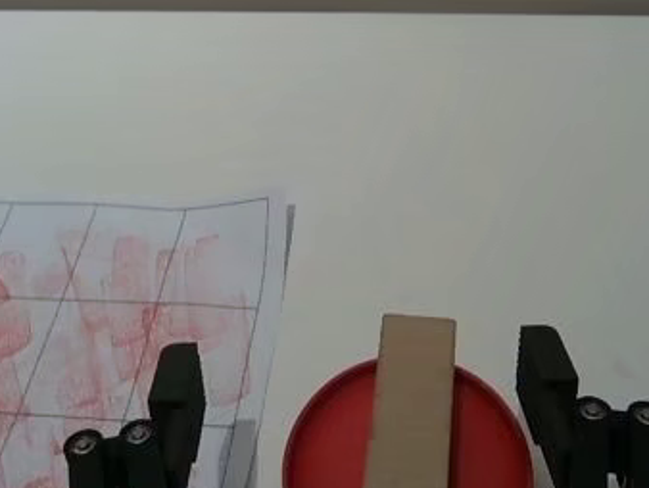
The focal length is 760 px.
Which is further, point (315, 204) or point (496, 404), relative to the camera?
point (315, 204)

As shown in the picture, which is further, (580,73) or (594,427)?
(580,73)

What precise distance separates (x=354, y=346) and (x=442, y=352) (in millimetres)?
52

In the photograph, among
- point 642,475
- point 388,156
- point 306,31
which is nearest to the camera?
point 642,475

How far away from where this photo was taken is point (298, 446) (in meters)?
0.213

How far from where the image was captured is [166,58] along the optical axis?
31.0cm

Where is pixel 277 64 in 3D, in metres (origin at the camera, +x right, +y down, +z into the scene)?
(-0.019, -0.072, 0.300)

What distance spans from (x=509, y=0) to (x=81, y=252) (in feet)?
0.647

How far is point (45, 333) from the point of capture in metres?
0.250

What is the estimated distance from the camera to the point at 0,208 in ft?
0.906

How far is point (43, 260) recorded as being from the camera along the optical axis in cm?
26.4

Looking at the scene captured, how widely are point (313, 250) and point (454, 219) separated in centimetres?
4.8

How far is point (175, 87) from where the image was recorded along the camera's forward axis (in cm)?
29.9

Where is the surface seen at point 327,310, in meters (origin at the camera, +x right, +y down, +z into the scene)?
(0.001, 0.021, 0.245)

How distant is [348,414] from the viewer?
215mm

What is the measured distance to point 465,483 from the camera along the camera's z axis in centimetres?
20.1

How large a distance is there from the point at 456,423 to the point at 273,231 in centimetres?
9.1

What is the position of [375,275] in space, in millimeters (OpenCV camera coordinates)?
(17, 10, 249)

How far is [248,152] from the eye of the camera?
278mm

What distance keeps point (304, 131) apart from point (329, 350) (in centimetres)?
8.6

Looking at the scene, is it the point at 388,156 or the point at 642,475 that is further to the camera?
the point at 388,156

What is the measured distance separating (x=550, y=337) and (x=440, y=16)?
175 mm

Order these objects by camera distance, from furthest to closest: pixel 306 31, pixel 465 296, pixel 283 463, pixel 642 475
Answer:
1. pixel 306 31
2. pixel 465 296
3. pixel 283 463
4. pixel 642 475
